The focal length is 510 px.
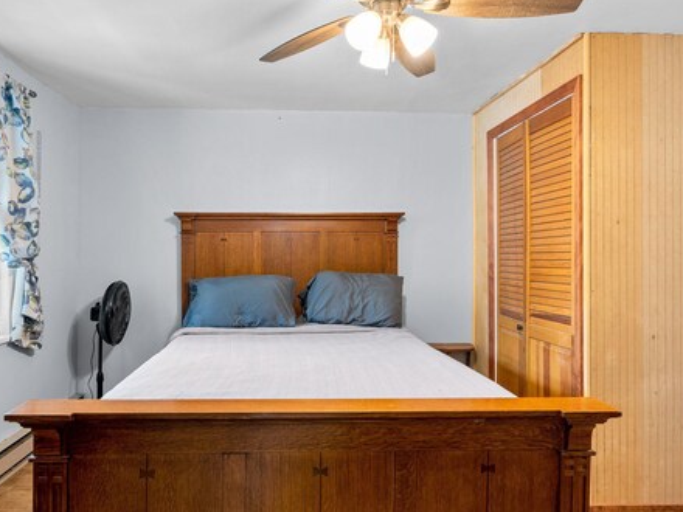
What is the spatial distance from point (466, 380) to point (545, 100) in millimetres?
1727

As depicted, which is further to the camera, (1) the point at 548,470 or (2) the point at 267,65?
(2) the point at 267,65

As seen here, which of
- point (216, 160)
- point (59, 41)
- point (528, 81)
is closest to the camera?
point (59, 41)

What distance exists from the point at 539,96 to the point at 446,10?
4.66 ft

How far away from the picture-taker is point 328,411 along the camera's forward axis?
154cm

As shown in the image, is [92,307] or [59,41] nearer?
[59,41]

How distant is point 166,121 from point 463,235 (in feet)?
7.81

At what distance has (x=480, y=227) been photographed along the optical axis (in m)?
3.92

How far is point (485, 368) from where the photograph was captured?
3.81 meters

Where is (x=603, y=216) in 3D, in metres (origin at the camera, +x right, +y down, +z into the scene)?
(1.26, -0.19, 2.60)

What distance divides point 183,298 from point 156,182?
886 mm

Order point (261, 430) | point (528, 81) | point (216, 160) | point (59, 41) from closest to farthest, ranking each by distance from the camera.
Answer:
point (261, 430) → point (59, 41) → point (528, 81) → point (216, 160)

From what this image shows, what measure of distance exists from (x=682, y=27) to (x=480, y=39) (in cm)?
90

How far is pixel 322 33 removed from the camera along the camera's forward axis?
2.04 meters

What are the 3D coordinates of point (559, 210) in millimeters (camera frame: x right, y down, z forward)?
(1151, -239, 2845)

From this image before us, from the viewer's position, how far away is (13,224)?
260 centimetres

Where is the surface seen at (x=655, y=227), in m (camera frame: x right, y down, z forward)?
(1.51, -0.13, 2.62)

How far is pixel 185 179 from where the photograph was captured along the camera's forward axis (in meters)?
3.74

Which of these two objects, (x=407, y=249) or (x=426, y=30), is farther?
(x=407, y=249)

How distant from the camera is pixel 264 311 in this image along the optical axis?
334 centimetres

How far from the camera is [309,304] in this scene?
11.7 ft

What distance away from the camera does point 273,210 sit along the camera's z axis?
3798mm

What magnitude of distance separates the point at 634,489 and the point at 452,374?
1.17m
